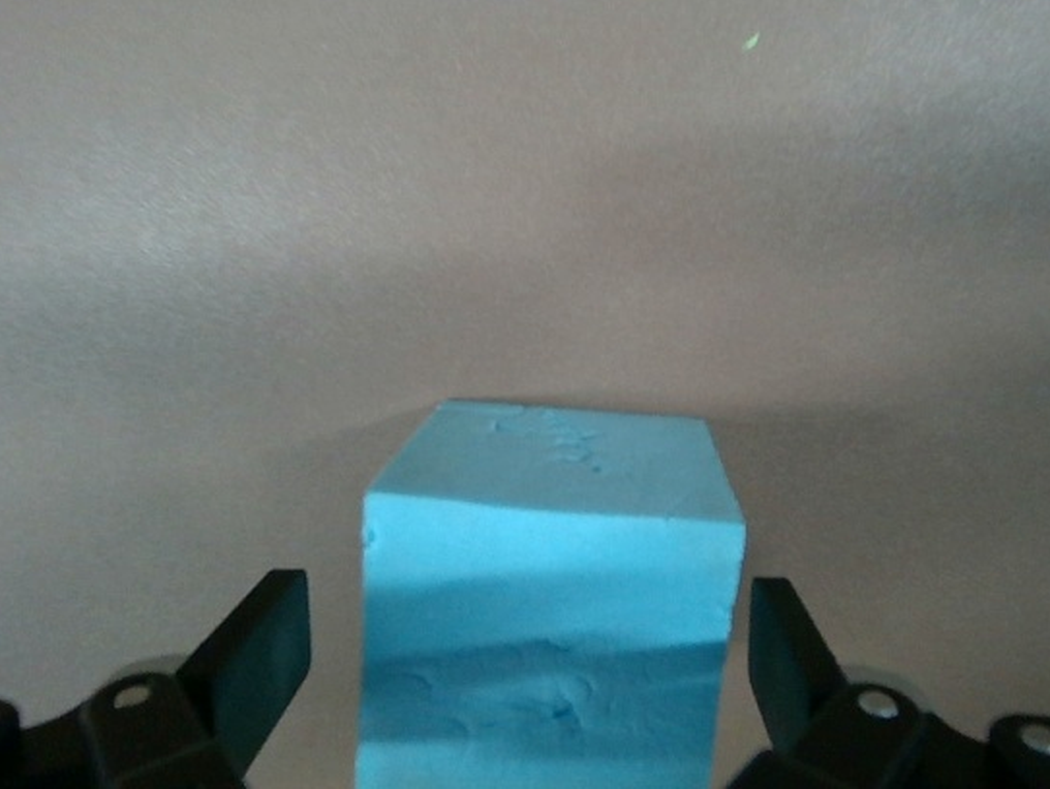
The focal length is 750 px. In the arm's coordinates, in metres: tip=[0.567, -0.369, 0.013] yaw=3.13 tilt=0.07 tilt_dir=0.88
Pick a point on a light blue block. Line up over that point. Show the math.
Light blue block: at (553, 605)
Spot straight below the gripper: (530, 616)
Offset right in the image: about 0.009 m
Offset up in the image: about 0.024 m
Image right, in the arm's axes = (cos(yaw), sin(yaw)) = (cos(3.13), sin(3.13)) = (-1.000, 0.012)
Image up, in the arm's axes = (-sin(yaw), cos(yaw)) = (-0.012, -1.000)
Move = offset right * image right + offset up * image up = 0.009 * (-1.000, 0.012) + 0.024 * (-0.012, -1.000) = (-0.009, -0.024) m
Goal = tip + move = (0.567, -0.369) + (-0.009, -0.024) = (0.558, -0.393) m
Length of the move = sqrt((-0.009)^2 + (-0.024)^2) = 0.026 m
Lined up before the move (within 0.02 m)? 0.026 >= 0.02, so no
